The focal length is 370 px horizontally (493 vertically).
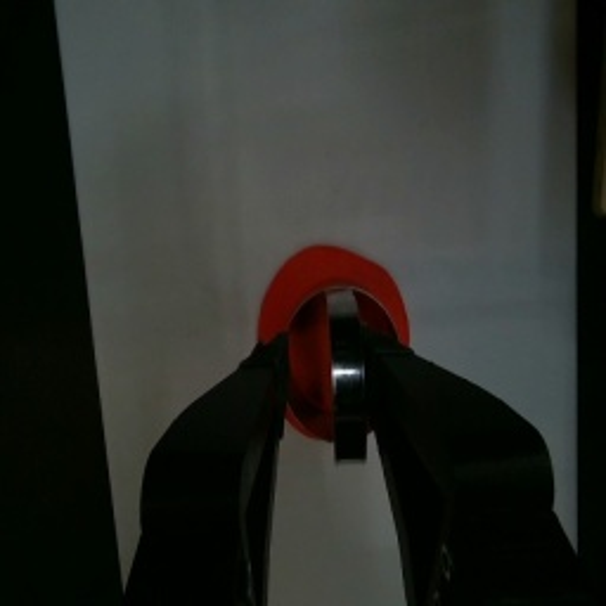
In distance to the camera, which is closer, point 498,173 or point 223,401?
point 223,401

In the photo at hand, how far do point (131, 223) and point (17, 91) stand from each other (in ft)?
0.28

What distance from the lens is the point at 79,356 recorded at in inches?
8.94

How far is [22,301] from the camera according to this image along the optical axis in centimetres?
22.5

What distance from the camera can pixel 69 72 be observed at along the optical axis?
21.3cm

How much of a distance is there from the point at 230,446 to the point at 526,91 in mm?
222

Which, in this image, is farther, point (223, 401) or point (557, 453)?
point (557, 453)

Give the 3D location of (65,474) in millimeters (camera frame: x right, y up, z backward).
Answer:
(-150, -82, -234)

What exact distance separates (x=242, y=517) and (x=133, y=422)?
18.5 cm

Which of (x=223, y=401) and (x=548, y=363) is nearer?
(x=223, y=401)

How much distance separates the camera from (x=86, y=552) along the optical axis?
0.783 feet

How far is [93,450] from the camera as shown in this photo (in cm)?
23.2

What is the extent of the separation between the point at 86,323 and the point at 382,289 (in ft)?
0.59

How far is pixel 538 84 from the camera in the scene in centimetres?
20.6

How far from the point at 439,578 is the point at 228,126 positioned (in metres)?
0.19

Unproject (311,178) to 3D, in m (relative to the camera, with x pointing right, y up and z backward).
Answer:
(0.006, 0.054, -0.214)

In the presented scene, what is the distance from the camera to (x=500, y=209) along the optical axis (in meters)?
0.21

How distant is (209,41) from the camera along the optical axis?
0.21 meters

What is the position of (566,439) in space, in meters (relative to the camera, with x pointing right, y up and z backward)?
(0.162, -0.062, -0.223)

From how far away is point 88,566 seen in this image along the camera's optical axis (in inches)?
9.43

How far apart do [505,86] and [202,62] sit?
17.2 centimetres
